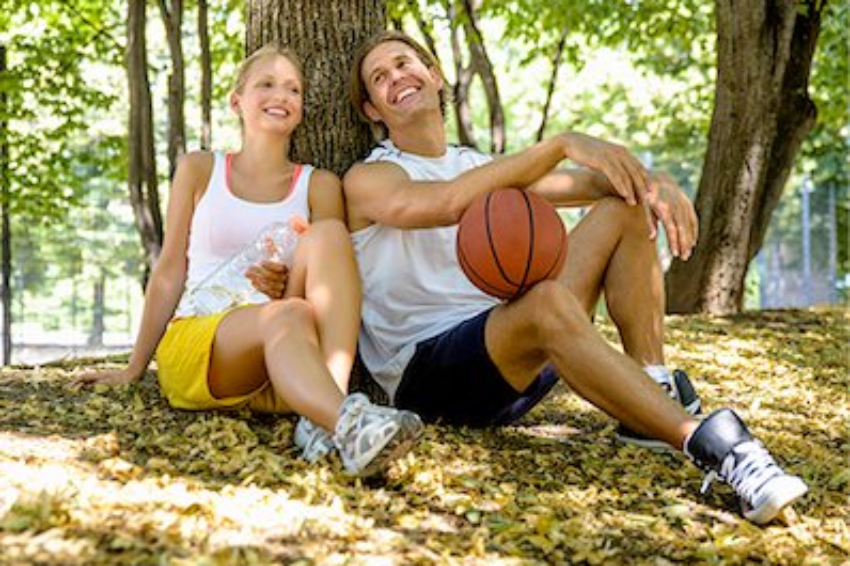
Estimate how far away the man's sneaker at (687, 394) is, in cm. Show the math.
Opposite edges: (673, 369), (696, 415)
Actual span across the line of sight ≈ 17.8 cm
Apparent span = sqrt((696 - 673)^2 + (415 - 369)^2) = 51 px
Focal length ≈ 1180 px
Distance from the camera = focal length * actual span / apparent span = 1180 * 17.8 / 51 = 411.8 cm
